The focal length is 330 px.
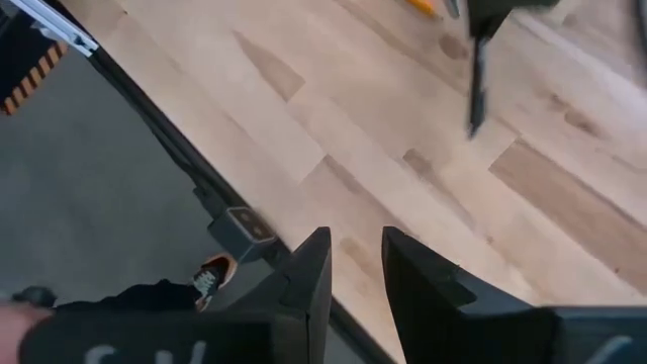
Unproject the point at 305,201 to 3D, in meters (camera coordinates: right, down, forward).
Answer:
(-0.024, 0.019, 0.330)

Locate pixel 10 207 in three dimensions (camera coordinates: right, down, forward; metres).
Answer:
(-1.414, 0.112, 1.447)

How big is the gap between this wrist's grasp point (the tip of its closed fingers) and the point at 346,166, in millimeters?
219

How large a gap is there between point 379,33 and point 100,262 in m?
1.469

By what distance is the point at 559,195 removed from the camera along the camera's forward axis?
0.932 feet

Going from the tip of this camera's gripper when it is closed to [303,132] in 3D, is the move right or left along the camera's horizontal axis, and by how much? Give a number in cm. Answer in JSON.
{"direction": "left", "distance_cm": 3.7}

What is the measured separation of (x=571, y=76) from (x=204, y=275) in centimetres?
111.9

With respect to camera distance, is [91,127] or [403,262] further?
[91,127]

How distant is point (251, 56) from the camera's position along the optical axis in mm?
359

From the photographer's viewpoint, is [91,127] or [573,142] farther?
[91,127]

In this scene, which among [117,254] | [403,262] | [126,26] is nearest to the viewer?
[403,262]

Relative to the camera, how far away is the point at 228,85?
36.1cm

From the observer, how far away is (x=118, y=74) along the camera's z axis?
394 millimetres

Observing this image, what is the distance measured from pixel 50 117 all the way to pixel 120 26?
4.727ft

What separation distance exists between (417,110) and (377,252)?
0.458ft

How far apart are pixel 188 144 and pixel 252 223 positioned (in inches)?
5.14

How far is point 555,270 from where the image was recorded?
27.9cm

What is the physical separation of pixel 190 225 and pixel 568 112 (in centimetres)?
122.9

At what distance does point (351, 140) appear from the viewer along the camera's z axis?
32.7cm

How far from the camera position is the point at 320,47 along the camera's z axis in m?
0.343

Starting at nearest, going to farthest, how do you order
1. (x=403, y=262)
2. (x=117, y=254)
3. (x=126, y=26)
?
1. (x=403, y=262)
2. (x=126, y=26)
3. (x=117, y=254)

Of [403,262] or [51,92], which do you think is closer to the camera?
[403,262]

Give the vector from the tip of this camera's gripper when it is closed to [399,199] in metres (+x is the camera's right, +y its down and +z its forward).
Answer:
(0.055, -0.002, 0.202)

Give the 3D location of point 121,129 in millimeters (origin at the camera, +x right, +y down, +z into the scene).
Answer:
(-863, -218, 1359)

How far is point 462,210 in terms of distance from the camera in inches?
11.77

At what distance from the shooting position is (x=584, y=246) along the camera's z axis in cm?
27.7

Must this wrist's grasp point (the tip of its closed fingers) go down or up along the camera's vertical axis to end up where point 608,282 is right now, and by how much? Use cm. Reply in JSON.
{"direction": "down", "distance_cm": 6.4}
